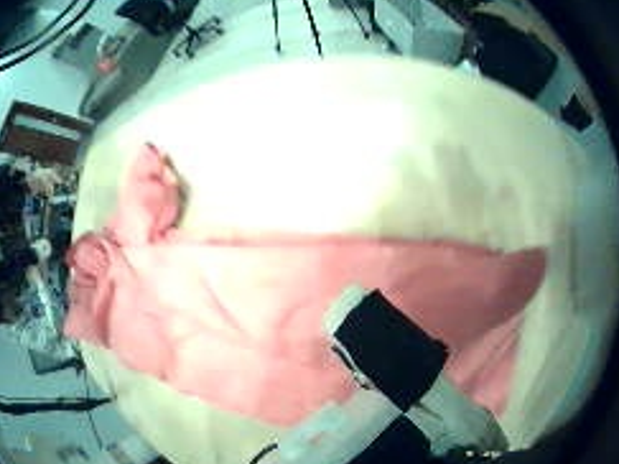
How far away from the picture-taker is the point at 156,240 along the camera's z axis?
0.170 meters

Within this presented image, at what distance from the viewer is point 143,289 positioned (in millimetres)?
165

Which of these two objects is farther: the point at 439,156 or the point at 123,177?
the point at 123,177

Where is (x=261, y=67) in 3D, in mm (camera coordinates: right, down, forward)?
(-49, -198, 182)

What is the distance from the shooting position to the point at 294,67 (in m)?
0.171

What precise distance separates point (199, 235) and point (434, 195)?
212 mm

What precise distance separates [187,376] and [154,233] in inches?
6.51

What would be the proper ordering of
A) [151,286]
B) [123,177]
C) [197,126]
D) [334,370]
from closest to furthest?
[334,370] → [151,286] → [197,126] → [123,177]

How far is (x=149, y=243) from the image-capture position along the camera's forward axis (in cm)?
16.7

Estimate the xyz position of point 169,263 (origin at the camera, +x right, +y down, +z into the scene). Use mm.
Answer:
(-133, 30, 151)

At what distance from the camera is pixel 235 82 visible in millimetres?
188

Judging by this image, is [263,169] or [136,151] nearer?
[263,169]

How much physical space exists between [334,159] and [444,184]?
3.46 inches

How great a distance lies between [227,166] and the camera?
0.175 meters

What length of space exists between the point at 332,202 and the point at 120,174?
1.209 ft

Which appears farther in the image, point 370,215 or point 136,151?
point 136,151

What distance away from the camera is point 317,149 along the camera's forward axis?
0.156m

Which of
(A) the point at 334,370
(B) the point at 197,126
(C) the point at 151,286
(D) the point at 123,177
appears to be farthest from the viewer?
(D) the point at 123,177

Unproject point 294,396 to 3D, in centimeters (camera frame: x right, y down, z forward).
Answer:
(-0.8, 14.4, 13.4)

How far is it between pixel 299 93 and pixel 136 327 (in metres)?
0.322

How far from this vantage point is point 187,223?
7.14 inches

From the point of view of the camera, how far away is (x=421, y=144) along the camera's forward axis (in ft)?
0.451

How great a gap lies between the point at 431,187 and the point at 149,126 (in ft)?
1.291
